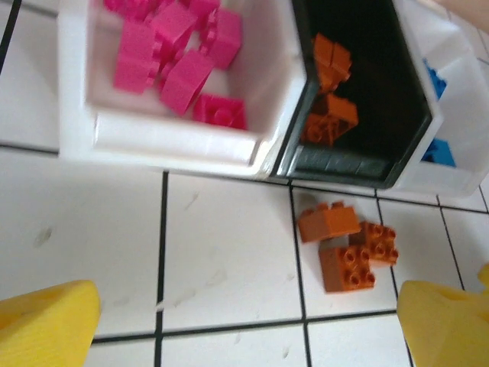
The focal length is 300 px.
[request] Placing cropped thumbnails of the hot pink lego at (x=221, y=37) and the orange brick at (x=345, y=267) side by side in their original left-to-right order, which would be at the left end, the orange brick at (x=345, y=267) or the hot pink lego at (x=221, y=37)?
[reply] the hot pink lego
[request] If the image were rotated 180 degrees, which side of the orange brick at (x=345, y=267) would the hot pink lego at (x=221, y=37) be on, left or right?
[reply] right
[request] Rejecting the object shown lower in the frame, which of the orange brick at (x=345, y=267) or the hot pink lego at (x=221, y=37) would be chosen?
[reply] the hot pink lego
